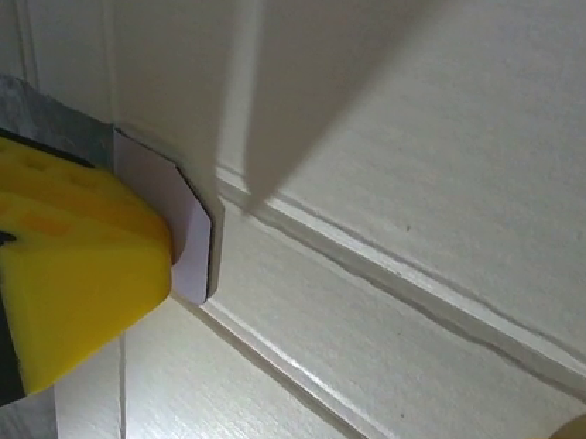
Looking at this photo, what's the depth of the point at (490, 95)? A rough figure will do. 3 inches
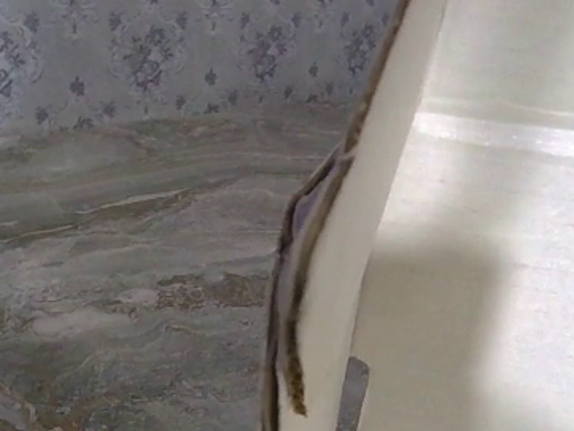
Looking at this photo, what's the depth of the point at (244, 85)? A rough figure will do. 22 inches
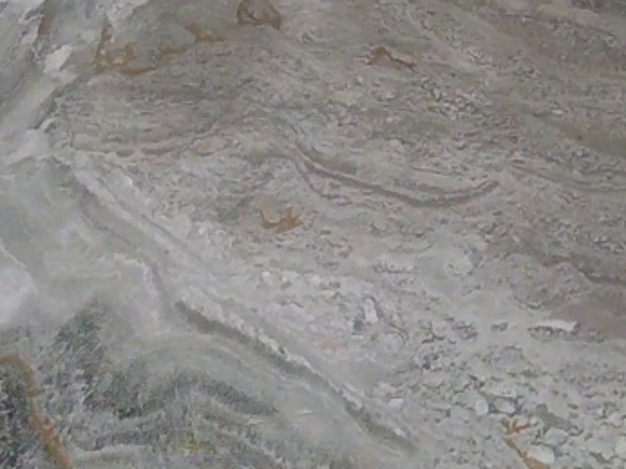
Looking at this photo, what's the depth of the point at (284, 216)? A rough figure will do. 7 inches
